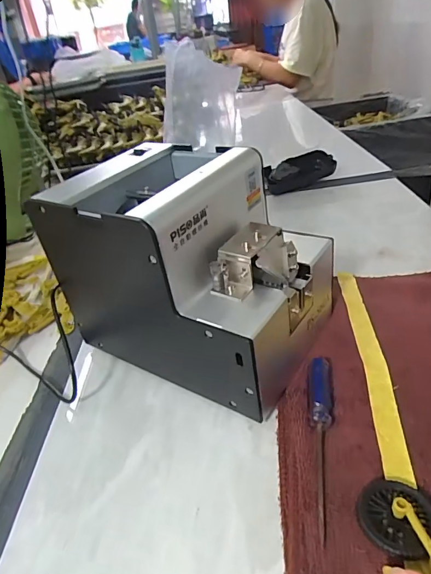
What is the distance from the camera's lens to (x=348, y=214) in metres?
0.505

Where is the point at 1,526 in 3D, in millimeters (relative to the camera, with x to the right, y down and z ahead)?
(-128, 143, 242)

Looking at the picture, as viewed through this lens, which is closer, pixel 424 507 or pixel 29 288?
pixel 424 507

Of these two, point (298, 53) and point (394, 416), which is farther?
point (298, 53)

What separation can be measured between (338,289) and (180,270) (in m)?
0.164

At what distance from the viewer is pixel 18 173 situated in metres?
0.567

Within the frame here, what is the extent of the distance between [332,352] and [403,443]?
3.31 inches

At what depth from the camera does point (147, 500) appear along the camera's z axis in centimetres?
24.3

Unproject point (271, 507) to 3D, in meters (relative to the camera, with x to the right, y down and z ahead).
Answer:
(0.032, 0.125, 0.231)

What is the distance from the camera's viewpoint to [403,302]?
0.344 m

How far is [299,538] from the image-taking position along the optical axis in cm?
20.9

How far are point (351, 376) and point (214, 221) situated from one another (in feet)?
0.477

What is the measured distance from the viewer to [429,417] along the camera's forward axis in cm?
25.3

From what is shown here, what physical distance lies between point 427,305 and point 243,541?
9.10 inches

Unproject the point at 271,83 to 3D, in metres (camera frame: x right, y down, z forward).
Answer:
(0.201, -0.728, 1.454)

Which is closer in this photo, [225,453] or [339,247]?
[225,453]

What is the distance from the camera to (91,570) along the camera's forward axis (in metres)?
0.215

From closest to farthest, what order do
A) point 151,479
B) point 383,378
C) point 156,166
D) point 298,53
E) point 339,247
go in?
point 151,479 < point 383,378 < point 156,166 < point 339,247 < point 298,53

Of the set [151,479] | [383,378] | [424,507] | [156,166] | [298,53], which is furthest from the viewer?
[298,53]

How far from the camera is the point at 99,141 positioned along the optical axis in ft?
2.795

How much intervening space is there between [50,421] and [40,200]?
6.39 inches

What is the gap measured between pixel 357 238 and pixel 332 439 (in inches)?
10.58

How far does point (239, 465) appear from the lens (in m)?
0.254
